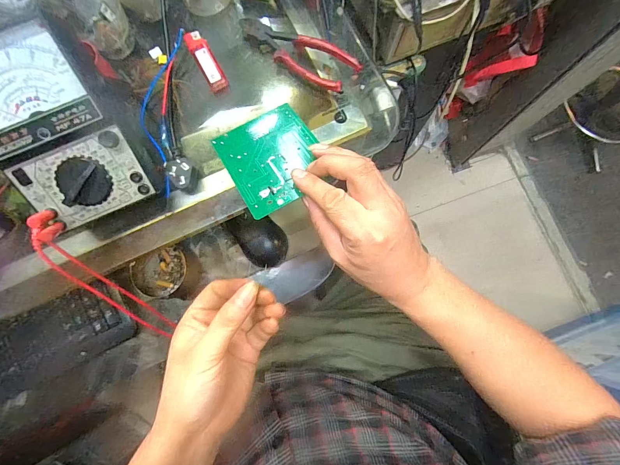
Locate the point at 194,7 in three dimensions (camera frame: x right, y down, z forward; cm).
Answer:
(-14.9, -29.0, 39.4)

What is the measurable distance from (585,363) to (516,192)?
699 mm

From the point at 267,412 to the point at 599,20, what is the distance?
0.917 meters

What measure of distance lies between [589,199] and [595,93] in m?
0.468

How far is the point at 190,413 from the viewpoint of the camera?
9.53 inches

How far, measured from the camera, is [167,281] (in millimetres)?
446

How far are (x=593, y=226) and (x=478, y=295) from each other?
1.600 meters

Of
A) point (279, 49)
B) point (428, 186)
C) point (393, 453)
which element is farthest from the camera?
point (428, 186)

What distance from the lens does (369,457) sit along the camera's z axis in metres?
0.298

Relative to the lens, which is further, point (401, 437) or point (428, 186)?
point (428, 186)

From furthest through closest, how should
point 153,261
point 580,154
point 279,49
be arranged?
point 580,154 > point 153,261 > point 279,49

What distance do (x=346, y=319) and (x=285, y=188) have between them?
31.9 centimetres

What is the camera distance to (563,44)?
689 mm

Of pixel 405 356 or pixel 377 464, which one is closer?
pixel 377 464

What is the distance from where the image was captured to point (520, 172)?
128.7 cm

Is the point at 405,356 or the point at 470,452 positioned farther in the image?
the point at 405,356

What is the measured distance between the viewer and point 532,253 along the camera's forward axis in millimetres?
1208

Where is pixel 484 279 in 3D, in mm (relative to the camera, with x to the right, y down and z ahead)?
(691, 184, 1212)

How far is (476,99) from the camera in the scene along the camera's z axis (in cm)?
93.4

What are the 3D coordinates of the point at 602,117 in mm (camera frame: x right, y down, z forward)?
(1335, -527, 1397)

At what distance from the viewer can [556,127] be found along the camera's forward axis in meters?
1.393

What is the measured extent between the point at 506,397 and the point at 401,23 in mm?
496

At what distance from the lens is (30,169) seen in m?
0.280
